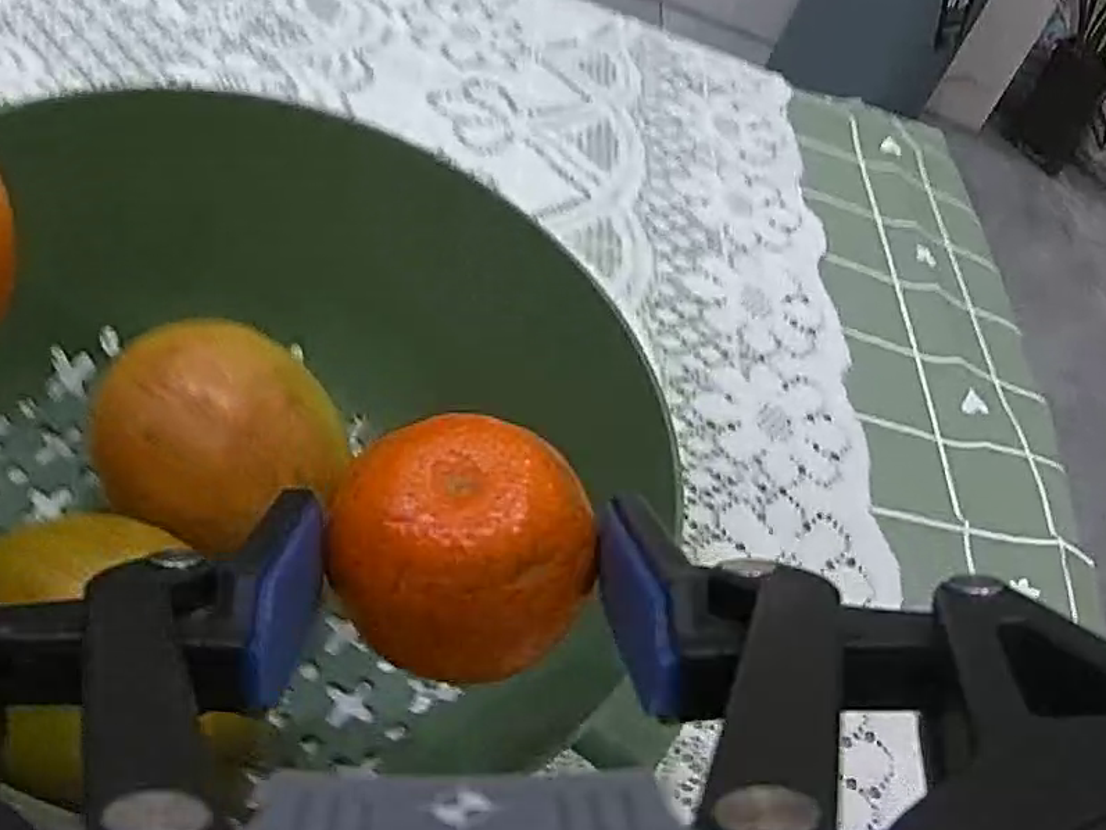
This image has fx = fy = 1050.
What width must the gripper clear to close on the small orange @ 461,536? (Unit: centimeters) -> Approx. 3.7cm
Ranking the small orange @ 461,536 and the green bowl @ 422,297 by distance from the camera, which comes out farther? -> The green bowl
